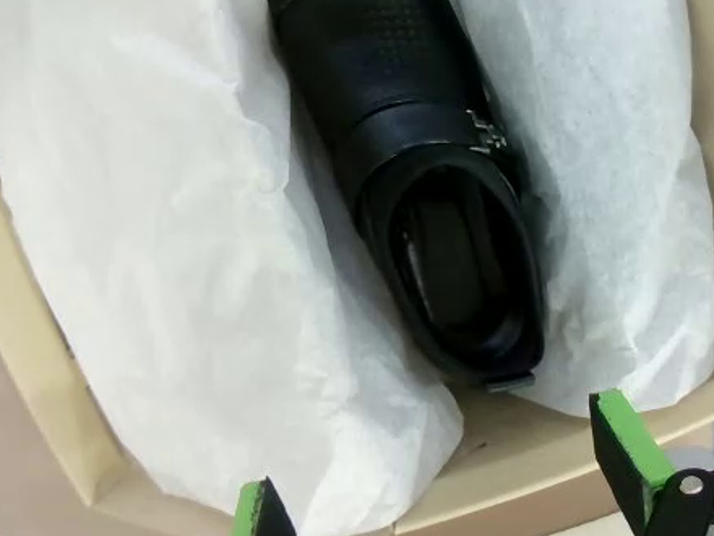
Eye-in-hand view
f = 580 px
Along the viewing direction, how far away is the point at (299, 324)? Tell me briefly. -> 22.8 centimetres, roughly.
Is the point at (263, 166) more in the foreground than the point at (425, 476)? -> yes
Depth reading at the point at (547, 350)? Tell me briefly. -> Approximately 28.3 centimetres.
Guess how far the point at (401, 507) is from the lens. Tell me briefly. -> Close to 25.9 centimetres.
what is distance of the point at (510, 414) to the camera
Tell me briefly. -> It's about 31.0 centimetres away.
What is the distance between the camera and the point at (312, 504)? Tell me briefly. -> Its depth is about 25.6 centimetres.
